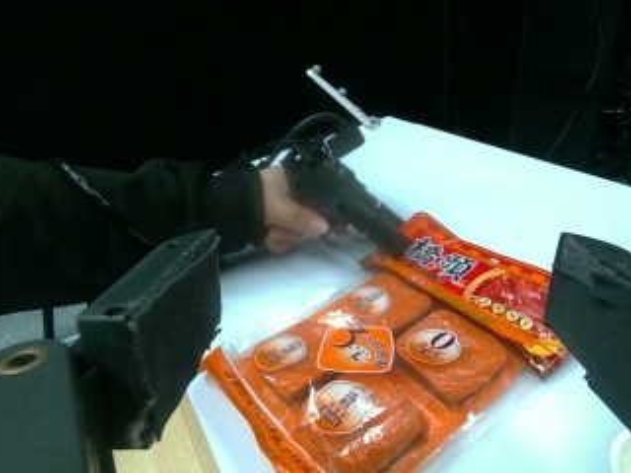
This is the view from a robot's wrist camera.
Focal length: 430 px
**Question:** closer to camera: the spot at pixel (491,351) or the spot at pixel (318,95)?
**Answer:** Comparing the spot at pixel (491,351) with the spot at pixel (318,95), the nearer to the camera is the spot at pixel (491,351).

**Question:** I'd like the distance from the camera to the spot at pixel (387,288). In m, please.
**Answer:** The spot at pixel (387,288) lies at roughly 0.348 metres from the camera.

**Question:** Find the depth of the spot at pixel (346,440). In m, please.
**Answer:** The z-distance from the camera to the spot at pixel (346,440) is 0.244 metres.

